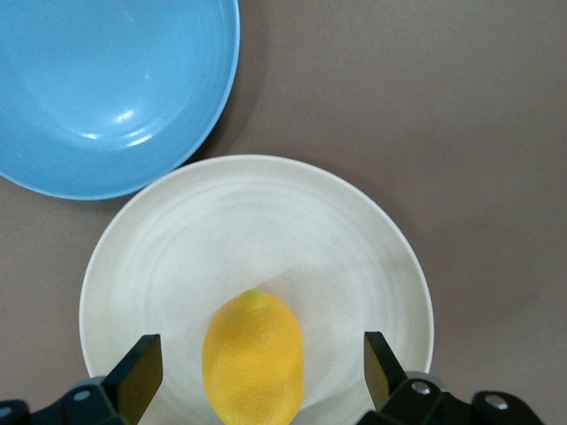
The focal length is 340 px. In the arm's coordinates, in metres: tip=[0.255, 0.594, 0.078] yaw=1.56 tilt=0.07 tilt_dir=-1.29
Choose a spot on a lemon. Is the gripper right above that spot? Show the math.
Lemon: at (254, 356)
Spot straight below the gripper: (271, 307)
Error right in the image ≈ -0.008 m
Error up in the image ≈ -0.020 m
Image right, in the arm's axes = (cos(yaw), sin(yaw)) = (cos(1.56), sin(1.56)) = (0.011, 1.000)
Image up, in the arm's axes = (-sin(yaw), cos(yaw)) = (-1.000, 0.011)
Move = error right × image right + error up × image up = -0.008 × (0.011, 1.000) + (-0.020) × (-1.000, 0.011) = (0.020, -0.008) m
Goal = tip + move = (0.255, 0.594) + (0.020, -0.008) = (0.275, 0.586) m
Distance to move = √(0.020² + (-0.008)²) = 0.022 m
Lined up (within 0.02 m)? 0.022 ≥ 0.02, so no
